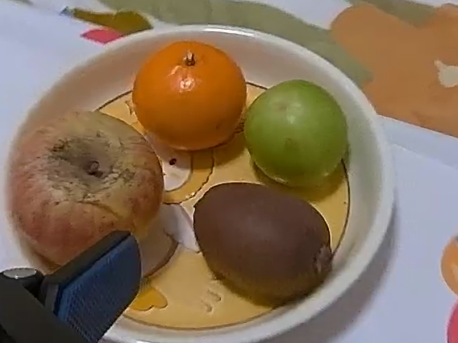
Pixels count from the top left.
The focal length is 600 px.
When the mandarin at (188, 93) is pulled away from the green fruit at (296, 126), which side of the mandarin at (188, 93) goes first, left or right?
Left

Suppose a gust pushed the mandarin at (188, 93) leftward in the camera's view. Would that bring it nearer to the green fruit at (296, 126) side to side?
No

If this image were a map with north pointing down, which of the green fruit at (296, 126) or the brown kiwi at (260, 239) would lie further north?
The brown kiwi

